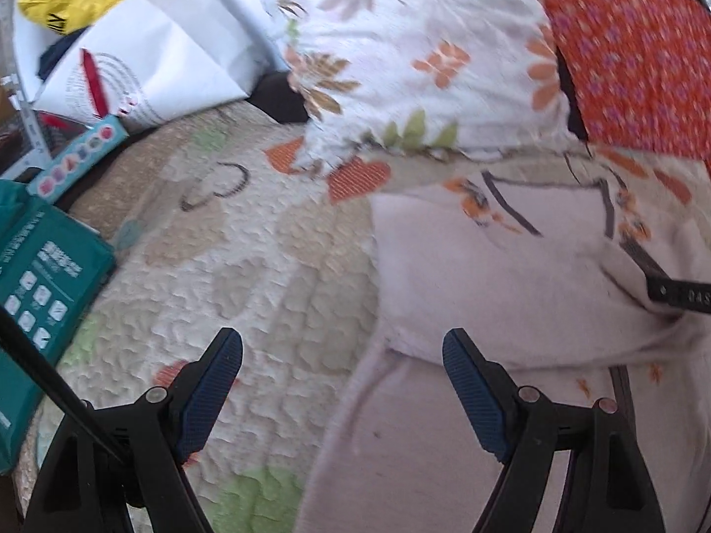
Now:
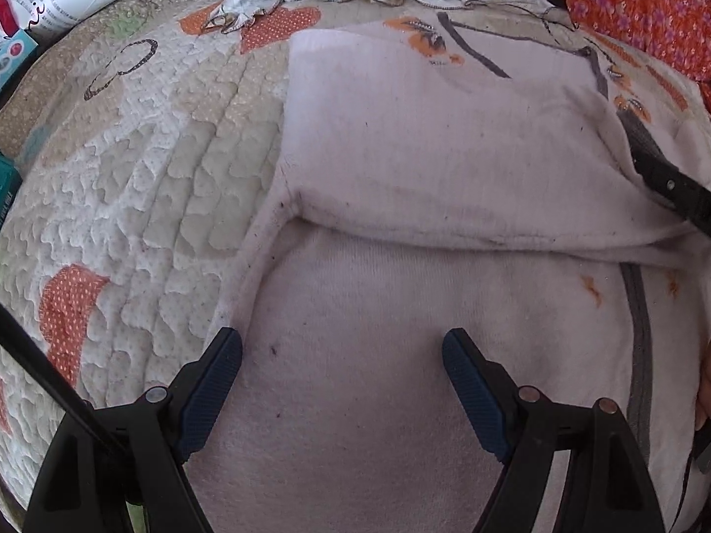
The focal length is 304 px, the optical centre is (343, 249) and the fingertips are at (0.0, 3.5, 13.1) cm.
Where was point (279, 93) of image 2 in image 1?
[366, 248]
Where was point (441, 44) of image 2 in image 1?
[485, 204]
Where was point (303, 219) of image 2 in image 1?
[395, 352]
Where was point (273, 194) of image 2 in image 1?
[377, 338]
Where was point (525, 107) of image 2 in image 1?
[545, 259]
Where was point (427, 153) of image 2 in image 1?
[475, 307]
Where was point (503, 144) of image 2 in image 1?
[528, 294]
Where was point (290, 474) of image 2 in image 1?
[383, 511]
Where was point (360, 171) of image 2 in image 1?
[433, 321]
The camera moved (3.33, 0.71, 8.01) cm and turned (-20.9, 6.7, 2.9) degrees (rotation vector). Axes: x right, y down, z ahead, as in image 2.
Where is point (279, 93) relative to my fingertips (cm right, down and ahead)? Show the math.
In image 1: (366, 248)
Lens distortion: too large to triangulate
Depth ≈ 19.7 cm
Right of the camera ≈ -4.7 cm
Down from the camera ≈ -11.4 cm
Offset = (right, down, depth) − fingertips = (-4.7, -11.4, 19.7) − (0.0, 3.5, 13.1) = (-4.7, -14.9, 6.6) cm
If I closed now, would that point be between the fingertips? no
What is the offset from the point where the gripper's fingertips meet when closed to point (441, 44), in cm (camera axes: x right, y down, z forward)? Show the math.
In image 1: (485, 204)
Lens distortion: too large to triangulate
Depth ≈ 21.0 cm
Right of the camera ≈ 8.5 cm
Down from the camera ≈ -17.9 cm
Offset = (right, down, depth) − fingertips = (8.5, -17.9, 21.0) − (0.0, 3.5, 13.1) = (8.5, -21.4, 7.9) cm
If I closed now, would that point be between the fingertips? no
